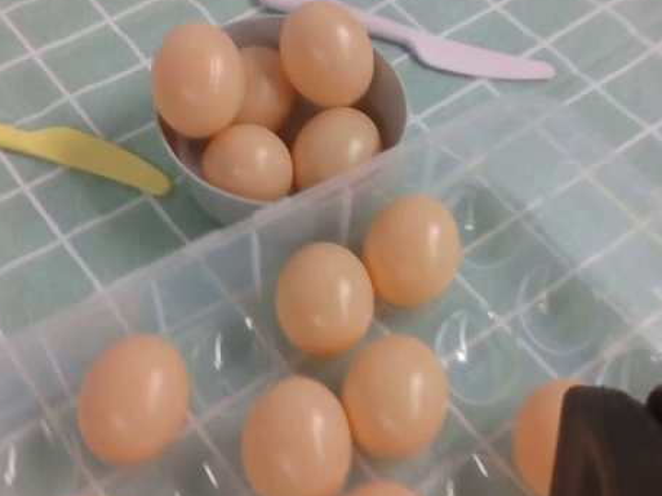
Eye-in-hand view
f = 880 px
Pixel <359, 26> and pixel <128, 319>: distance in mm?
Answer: 173 mm
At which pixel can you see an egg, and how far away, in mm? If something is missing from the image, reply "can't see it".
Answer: <542, 438>, 339 mm
